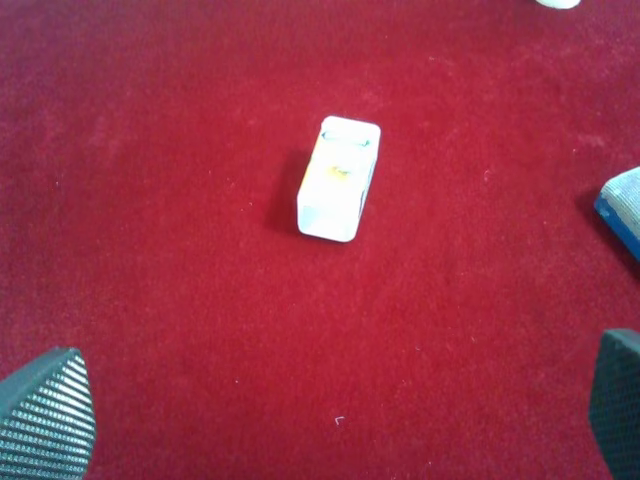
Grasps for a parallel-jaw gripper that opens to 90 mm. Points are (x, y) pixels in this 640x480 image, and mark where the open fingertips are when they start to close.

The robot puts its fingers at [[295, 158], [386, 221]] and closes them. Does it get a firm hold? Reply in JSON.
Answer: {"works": true}

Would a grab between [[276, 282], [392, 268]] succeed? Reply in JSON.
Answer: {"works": false, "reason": "misses"}

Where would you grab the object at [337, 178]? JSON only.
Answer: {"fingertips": [[297, 178], [382, 196]]}

